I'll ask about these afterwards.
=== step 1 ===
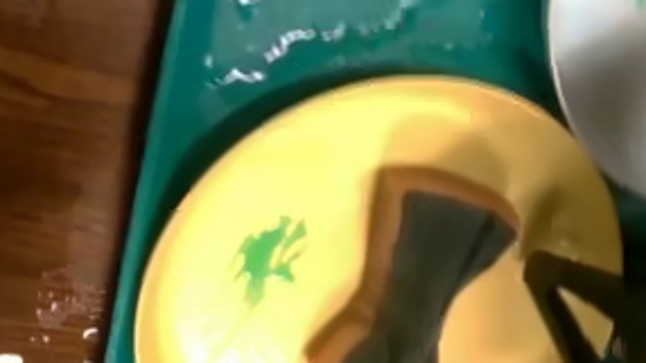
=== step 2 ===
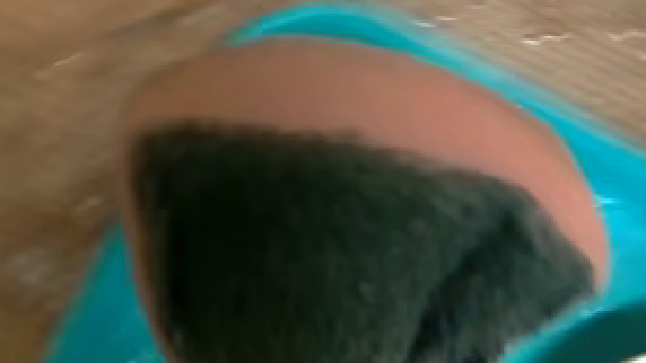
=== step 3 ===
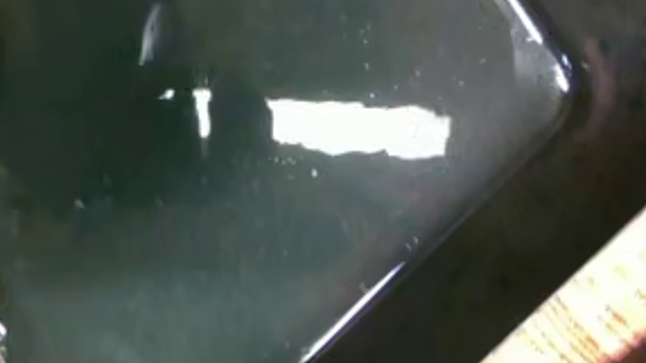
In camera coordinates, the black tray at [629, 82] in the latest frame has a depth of 18.3 centimeters.
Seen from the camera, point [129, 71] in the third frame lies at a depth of 17.0 centimeters.
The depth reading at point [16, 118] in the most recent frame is 16.6 centimeters.
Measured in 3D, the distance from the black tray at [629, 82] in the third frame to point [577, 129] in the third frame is 1.9 centimeters.
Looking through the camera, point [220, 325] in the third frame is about 19.3 centimeters away.
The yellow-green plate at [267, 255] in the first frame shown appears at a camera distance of 26.9 centimeters.
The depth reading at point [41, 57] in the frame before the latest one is 24.4 centimeters.
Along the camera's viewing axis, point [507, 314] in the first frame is 30.9 centimeters out.
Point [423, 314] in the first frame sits 26.5 centimeters from the camera.
